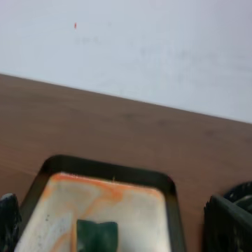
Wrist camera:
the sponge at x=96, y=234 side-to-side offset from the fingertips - Left by 18 millimetres
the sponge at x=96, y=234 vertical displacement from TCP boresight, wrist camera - Down by 143 millimetres
